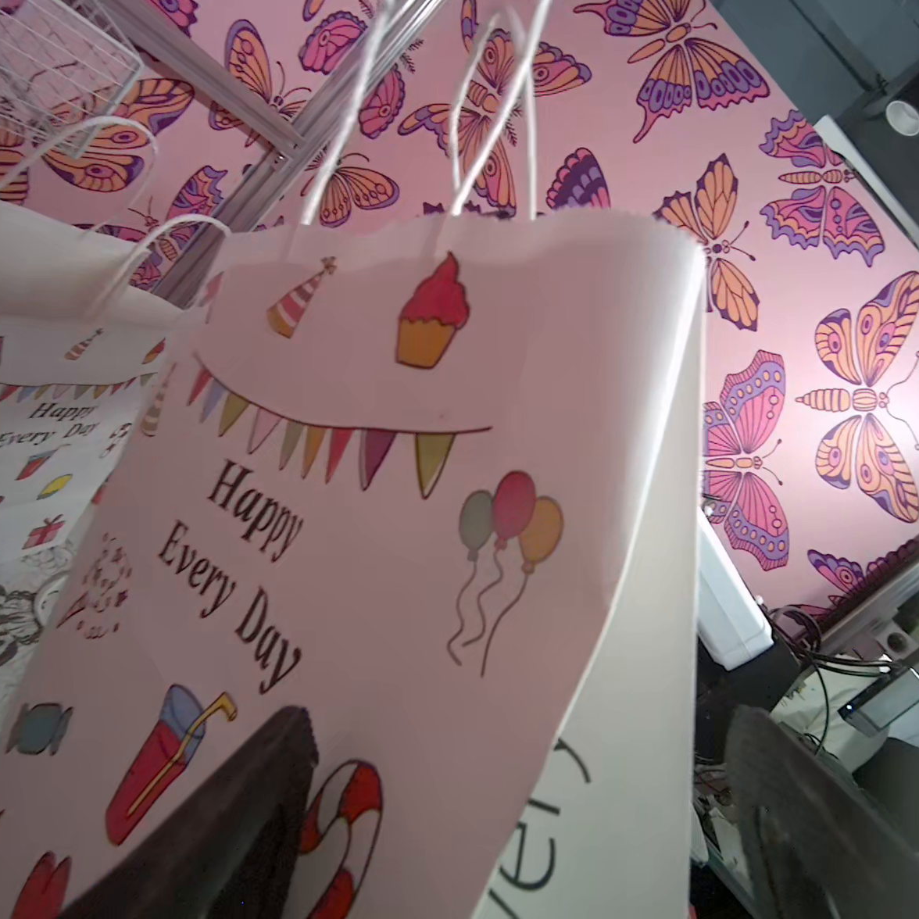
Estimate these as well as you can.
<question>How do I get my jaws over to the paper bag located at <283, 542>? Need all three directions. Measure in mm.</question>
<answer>left 57 mm, up 13 mm, forward 37 mm</answer>
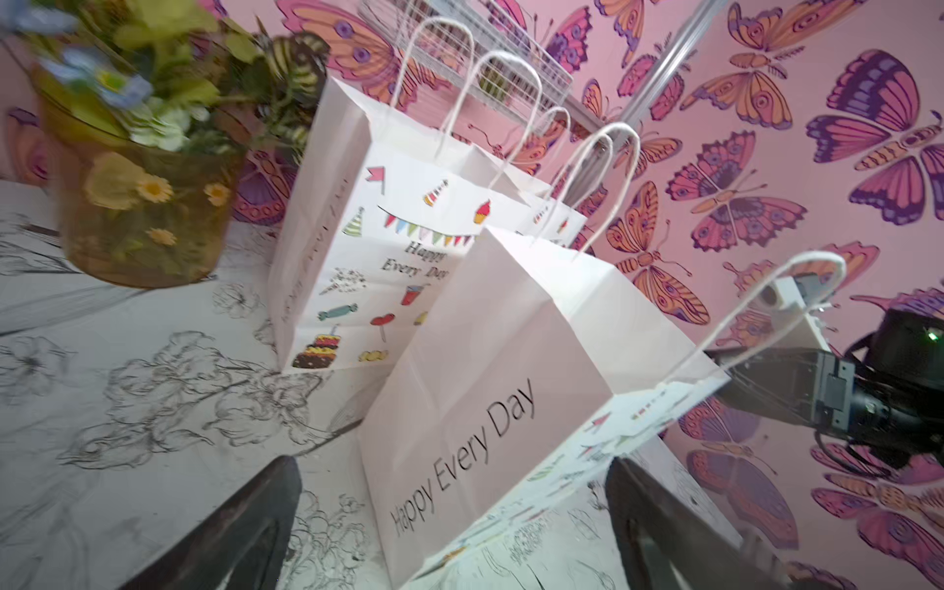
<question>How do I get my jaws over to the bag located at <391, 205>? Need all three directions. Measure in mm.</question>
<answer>left 56 mm, up 20 mm, forward 220 mm</answer>
